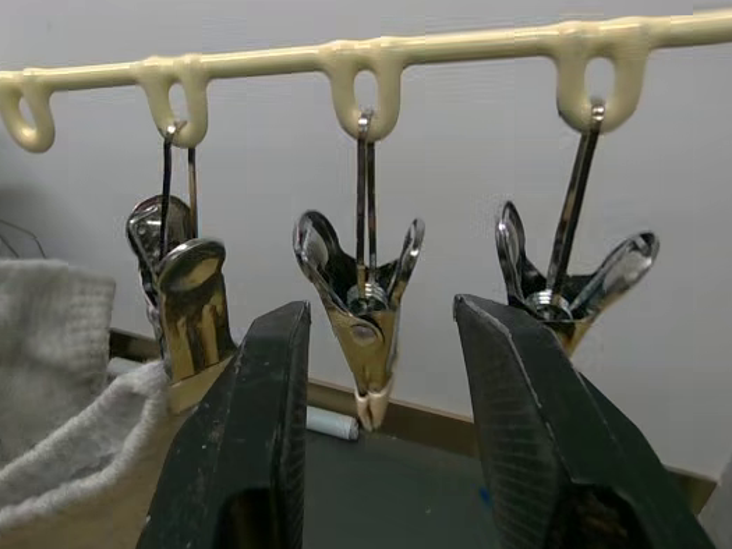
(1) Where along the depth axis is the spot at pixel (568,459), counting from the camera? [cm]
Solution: around 6.4 cm
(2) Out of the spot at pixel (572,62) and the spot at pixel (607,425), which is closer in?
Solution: the spot at pixel (607,425)
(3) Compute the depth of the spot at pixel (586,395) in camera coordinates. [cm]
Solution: around 7.2 cm
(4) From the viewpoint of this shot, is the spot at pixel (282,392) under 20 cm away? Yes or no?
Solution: yes
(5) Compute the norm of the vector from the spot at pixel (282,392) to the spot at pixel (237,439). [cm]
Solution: around 0.9 cm
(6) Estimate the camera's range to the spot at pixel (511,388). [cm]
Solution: around 7.9 cm
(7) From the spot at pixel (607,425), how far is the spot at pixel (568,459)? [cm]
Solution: around 0.8 cm
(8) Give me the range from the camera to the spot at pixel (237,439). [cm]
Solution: around 6.6 cm
